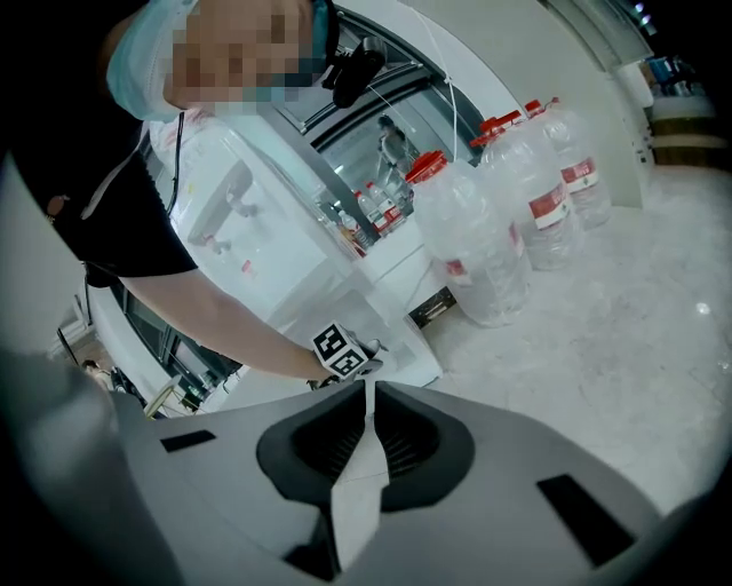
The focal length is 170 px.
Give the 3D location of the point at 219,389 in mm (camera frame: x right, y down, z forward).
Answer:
(-1281, 832, 1084)

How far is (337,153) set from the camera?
92.7cm

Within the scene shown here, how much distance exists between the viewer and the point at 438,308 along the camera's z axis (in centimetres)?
69.1

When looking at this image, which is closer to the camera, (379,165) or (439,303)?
(439,303)

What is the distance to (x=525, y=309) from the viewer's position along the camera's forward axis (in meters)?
0.41

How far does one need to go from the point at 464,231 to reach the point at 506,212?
12.6cm

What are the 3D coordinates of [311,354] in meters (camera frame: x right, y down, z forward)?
(-0.105, 0.113, 0.298)

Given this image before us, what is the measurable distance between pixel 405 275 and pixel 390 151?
3.404 ft

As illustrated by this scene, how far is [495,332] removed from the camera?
44.5 centimetres

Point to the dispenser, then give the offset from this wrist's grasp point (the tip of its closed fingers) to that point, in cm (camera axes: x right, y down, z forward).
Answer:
[247,223], offset (-27.5, -21.2, 23.3)

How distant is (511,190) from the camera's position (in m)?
0.39

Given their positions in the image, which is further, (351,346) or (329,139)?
(329,139)

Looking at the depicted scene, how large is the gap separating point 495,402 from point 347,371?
343mm

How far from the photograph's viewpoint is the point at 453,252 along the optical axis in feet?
1.37

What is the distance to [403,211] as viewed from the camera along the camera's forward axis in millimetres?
895

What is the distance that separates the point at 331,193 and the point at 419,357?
89.6 centimetres

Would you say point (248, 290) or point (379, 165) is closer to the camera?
point (248, 290)

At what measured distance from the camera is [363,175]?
1031 millimetres
